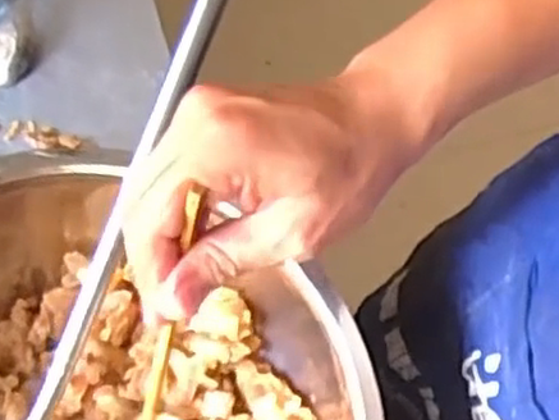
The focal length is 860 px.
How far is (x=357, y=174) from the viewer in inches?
14.05

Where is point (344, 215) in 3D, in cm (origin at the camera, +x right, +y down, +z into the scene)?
(2.7, 0.2, 36.0)

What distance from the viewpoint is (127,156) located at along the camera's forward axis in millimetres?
494

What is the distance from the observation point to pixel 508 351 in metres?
0.458

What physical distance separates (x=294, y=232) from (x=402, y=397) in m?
0.403

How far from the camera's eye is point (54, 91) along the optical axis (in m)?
0.650

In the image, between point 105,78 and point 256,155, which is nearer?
point 256,155

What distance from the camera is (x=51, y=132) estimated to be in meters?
0.634

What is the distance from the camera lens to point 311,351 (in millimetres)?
546

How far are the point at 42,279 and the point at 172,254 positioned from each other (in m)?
0.281

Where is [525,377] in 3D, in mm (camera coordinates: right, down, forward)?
(122, 83, 431)

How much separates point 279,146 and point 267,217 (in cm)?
3.1

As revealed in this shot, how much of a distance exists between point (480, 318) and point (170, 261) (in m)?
0.225

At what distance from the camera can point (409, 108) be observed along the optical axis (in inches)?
14.72

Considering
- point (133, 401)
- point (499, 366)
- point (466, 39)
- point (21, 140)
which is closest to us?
point (466, 39)

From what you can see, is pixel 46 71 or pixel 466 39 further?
pixel 46 71

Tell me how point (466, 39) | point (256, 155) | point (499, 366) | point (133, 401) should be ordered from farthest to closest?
1. point (133, 401)
2. point (499, 366)
3. point (466, 39)
4. point (256, 155)

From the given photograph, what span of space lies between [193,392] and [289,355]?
6.6 cm

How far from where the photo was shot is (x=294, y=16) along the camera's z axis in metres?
1.886

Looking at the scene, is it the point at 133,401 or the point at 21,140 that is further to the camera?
the point at 21,140

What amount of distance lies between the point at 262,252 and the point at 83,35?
0.389m

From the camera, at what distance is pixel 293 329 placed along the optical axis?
0.554 m

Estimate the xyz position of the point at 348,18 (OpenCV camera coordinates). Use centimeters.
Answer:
(15.3, -42.4, 193.9)
